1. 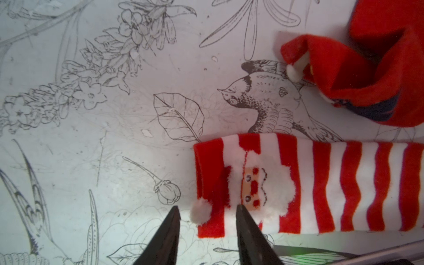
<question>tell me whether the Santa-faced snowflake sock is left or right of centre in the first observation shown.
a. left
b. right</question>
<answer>b</answer>
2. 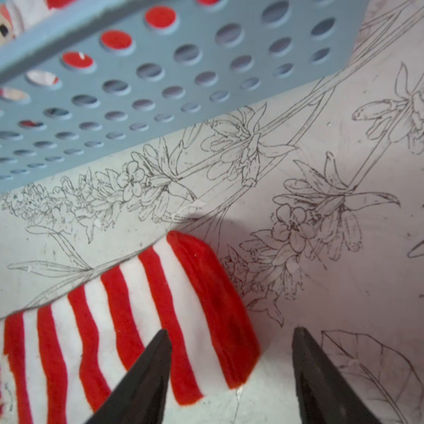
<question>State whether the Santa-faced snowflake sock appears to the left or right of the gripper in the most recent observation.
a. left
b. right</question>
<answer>a</answer>
